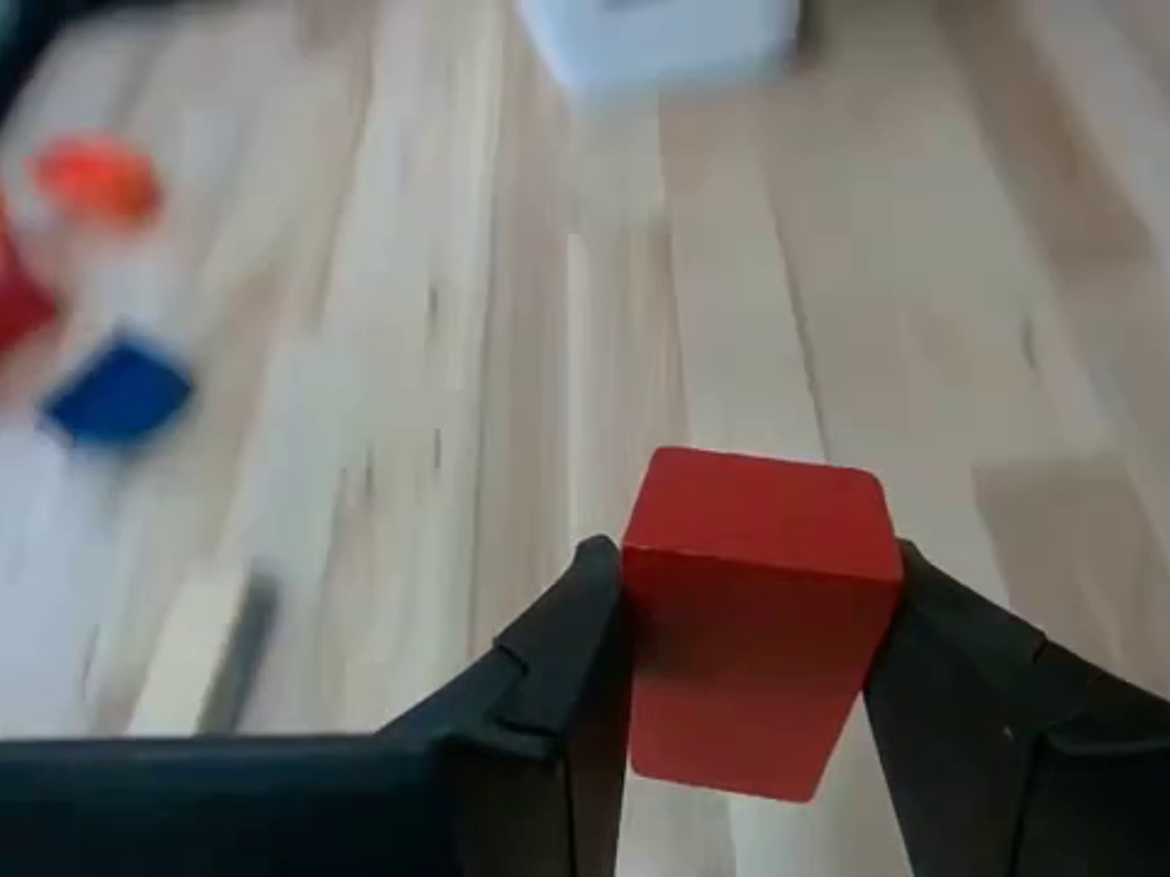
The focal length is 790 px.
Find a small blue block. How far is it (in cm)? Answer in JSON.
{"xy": [125, 398], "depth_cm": 30.5}
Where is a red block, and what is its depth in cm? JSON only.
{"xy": [759, 551], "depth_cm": 9.0}
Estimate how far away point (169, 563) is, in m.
0.285
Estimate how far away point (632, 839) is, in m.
0.211
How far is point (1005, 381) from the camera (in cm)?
26.7
